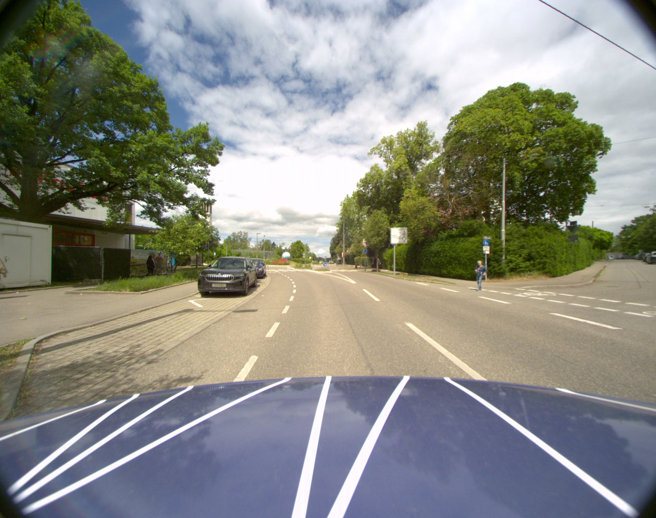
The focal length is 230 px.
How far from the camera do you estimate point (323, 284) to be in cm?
1495

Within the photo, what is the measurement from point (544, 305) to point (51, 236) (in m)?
21.3

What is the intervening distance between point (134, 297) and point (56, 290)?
17.1 feet

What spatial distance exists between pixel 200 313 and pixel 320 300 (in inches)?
164

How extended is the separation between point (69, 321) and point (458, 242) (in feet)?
68.2

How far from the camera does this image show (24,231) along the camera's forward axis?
9.88 meters

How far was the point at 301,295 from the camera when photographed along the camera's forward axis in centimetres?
1067

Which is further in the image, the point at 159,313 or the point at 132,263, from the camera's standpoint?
the point at 132,263

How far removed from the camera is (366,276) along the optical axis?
22012 mm

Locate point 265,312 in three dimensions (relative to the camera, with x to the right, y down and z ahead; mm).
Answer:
(-2052, 1641, 7422)

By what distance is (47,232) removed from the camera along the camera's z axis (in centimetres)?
1067

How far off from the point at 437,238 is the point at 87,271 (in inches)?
1012

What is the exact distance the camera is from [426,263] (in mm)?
22679

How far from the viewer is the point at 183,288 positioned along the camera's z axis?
461 inches

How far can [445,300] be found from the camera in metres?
9.21

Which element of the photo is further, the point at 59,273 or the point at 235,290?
the point at 59,273

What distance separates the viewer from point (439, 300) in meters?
9.23

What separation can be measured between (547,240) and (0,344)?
24.9m

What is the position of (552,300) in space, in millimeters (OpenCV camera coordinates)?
(9198, 1586, 9482)

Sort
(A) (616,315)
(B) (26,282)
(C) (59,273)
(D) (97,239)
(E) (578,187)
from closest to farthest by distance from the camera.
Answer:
1. (A) (616,315)
2. (B) (26,282)
3. (C) (59,273)
4. (E) (578,187)
5. (D) (97,239)

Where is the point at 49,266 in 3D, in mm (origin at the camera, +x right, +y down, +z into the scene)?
(-13053, 256, 10752)

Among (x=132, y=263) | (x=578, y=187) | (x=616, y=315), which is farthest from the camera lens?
(x=578, y=187)

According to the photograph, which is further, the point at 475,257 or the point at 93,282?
the point at 475,257
